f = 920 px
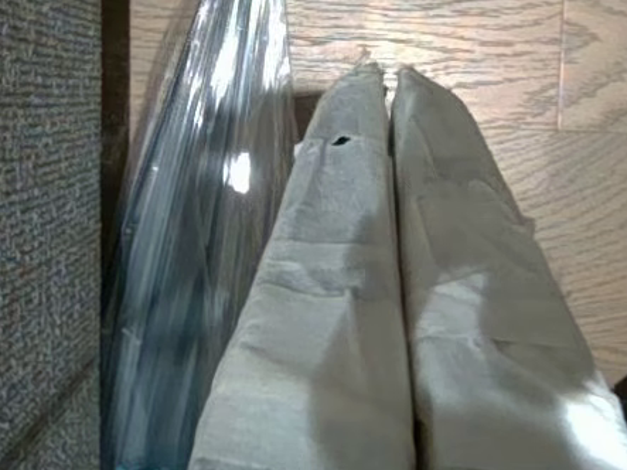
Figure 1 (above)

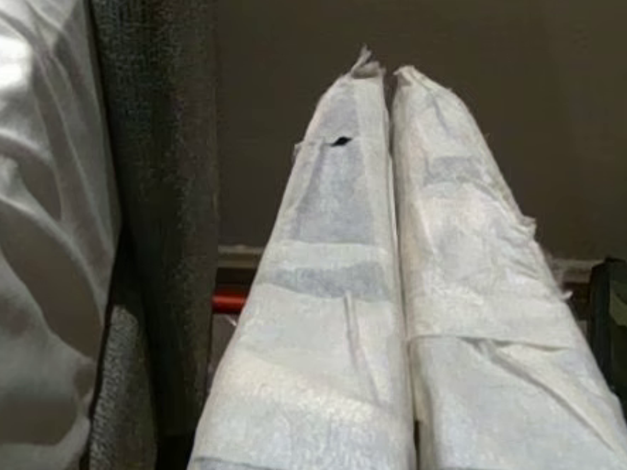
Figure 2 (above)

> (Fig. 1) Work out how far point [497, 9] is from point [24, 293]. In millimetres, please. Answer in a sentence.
The distance of point [497, 9] from point [24, 293] is about 344 mm.
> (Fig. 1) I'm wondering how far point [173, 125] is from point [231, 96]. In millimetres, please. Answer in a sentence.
Between point [231, 96] and point [173, 125], the distance is 38 mm.
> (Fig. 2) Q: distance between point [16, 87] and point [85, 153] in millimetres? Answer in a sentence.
Point [85, 153] lies at a distance from point [16, 87] of about 108 mm.
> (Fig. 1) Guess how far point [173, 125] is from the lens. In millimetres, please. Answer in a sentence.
Point [173, 125] is at a depth of 540 mm.
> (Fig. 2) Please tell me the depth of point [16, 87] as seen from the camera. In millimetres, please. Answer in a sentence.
The depth of point [16, 87] is 384 mm.
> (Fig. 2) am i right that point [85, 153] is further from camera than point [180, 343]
No.
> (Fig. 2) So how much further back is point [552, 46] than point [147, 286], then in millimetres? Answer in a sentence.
Depth-wise, point [552, 46] exceeds point [147, 286] by 178 mm.
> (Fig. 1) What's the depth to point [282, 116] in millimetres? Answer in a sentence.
The distance from the camera to point [282, 116] is 547 mm.
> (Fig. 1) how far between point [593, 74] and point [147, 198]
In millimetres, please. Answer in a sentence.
Going straight from point [593, 74] to point [147, 198] covers 282 mm.
